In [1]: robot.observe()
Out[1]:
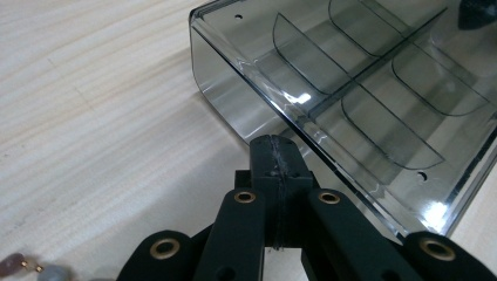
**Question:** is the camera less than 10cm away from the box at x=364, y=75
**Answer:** No

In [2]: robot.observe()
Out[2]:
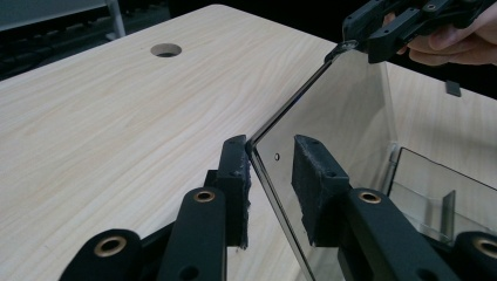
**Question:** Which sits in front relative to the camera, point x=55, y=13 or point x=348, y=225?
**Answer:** Point x=348, y=225

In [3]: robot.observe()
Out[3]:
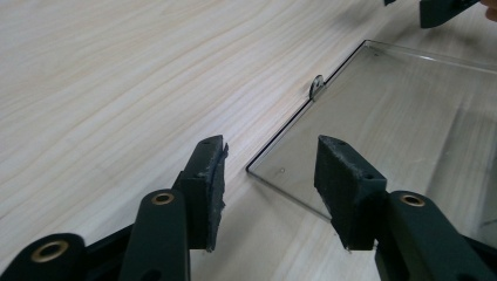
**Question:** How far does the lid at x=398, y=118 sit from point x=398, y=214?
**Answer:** 16.0cm

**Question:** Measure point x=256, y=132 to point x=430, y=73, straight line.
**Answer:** 18.2cm

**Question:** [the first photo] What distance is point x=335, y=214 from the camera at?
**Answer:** 6.4cm

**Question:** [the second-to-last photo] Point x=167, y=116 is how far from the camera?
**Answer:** 30.8cm

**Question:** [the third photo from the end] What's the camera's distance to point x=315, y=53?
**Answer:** 17.9cm

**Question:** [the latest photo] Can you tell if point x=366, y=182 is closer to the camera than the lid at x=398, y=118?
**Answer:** Yes

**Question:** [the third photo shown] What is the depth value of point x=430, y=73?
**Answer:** 23.2cm

